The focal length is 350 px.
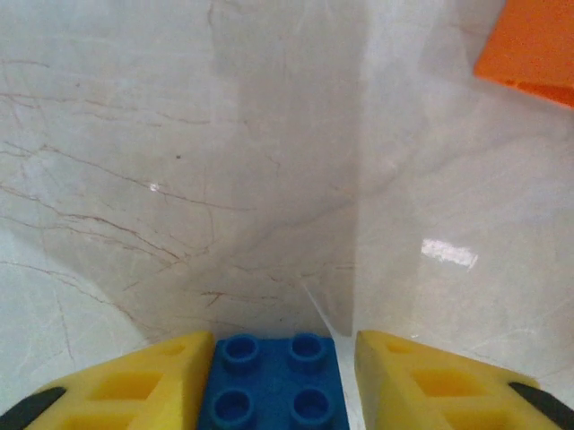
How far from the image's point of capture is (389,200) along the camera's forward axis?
0.256 ft

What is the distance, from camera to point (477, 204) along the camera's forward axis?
0.257 feet

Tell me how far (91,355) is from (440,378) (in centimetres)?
8.9

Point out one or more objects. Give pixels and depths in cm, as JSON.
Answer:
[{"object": "orange brick", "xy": [534, 45], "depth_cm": 5.4}]

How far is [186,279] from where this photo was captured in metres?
0.09

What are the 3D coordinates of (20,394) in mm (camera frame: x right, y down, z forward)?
(-78, 53, 104)

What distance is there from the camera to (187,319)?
9.2 centimetres

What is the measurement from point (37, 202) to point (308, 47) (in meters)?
0.07

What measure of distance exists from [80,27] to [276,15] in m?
0.04

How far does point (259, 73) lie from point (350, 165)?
0.03 m

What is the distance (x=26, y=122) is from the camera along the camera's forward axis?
71 mm

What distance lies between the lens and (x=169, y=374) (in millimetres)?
67

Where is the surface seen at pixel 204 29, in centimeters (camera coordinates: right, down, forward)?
(-1.4, -3.5, 6.4)

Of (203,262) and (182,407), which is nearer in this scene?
(182,407)

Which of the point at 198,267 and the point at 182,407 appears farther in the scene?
the point at 198,267

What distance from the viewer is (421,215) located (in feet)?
0.26

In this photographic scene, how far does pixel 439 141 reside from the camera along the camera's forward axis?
0.238ft
